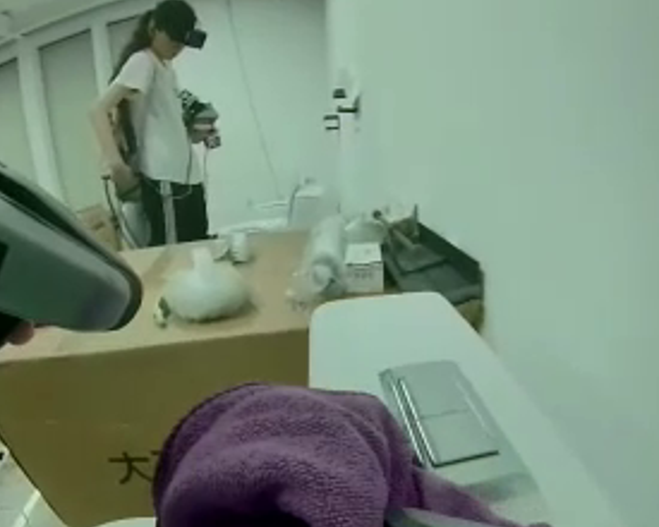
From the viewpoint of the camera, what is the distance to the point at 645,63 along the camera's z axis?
17.6 centimetres

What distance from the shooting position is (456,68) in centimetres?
50.6

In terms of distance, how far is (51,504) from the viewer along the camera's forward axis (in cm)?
54.1

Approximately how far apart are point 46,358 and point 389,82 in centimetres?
99.7

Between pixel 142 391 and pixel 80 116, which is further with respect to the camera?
pixel 80 116

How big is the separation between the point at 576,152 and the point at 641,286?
5.00 inches

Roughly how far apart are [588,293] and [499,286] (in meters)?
0.17

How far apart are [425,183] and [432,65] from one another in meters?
0.22

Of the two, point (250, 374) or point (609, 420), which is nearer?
point (609, 420)

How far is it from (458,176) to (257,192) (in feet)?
11.97

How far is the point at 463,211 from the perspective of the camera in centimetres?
52.8

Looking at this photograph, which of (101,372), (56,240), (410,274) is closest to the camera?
(56,240)

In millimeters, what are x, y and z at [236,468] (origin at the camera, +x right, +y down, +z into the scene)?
(-27, 56, 89)

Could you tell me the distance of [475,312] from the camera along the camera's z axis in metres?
0.47

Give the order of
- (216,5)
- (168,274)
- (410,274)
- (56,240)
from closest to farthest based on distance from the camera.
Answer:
(56,240), (410,274), (168,274), (216,5)

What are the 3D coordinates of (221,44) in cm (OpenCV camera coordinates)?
(-114.3, -233.2, 359.5)

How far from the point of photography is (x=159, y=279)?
0.77m

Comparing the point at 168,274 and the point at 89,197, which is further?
the point at 89,197

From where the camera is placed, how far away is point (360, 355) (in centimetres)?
25.6

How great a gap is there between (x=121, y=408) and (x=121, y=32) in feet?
15.23

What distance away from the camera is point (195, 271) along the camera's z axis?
53.7 cm

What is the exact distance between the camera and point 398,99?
2.910 feet

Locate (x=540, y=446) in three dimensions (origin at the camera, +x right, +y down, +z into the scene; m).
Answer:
(0.106, 0.089, 0.148)
